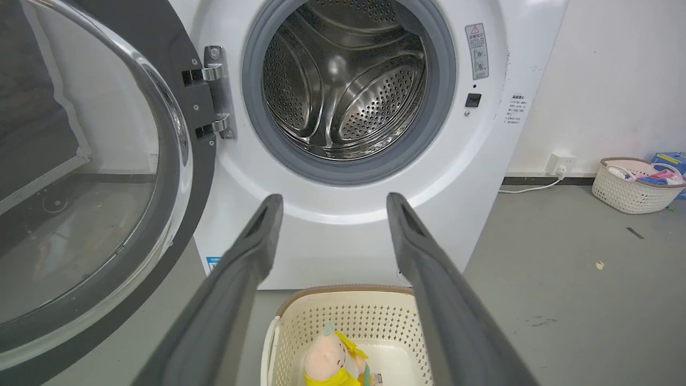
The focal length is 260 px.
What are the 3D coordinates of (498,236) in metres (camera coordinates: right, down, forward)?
(0.531, 0.164, 0.857)

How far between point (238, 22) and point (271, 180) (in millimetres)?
255

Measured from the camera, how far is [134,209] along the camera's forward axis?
0.311 metres

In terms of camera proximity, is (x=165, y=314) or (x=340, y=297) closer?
(x=340, y=297)

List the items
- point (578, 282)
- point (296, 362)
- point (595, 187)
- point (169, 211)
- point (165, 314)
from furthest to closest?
point (595, 187)
point (578, 282)
point (165, 314)
point (296, 362)
point (169, 211)

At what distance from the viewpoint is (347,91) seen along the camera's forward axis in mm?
761

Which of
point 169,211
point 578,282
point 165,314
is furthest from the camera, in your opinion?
point 578,282

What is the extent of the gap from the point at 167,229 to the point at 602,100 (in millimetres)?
1416

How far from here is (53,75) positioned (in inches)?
7.81

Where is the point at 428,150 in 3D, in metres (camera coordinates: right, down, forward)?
(0.162, -0.066, 0.473)

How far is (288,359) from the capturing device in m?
0.440

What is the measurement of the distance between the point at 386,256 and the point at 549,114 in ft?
3.008

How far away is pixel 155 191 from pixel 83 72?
148 mm

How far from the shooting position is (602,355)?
1.731 feet

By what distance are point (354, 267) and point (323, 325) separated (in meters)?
0.133

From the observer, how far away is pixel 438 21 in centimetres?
36.3

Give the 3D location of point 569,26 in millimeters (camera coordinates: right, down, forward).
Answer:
(758, -530, 804)

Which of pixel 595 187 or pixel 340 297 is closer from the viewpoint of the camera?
pixel 340 297

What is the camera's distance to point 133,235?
31.1cm

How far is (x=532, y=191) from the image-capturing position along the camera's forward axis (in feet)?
3.607

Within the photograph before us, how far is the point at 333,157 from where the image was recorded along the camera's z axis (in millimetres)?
516

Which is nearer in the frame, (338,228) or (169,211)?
(169,211)

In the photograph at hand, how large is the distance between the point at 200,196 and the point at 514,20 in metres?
0.519
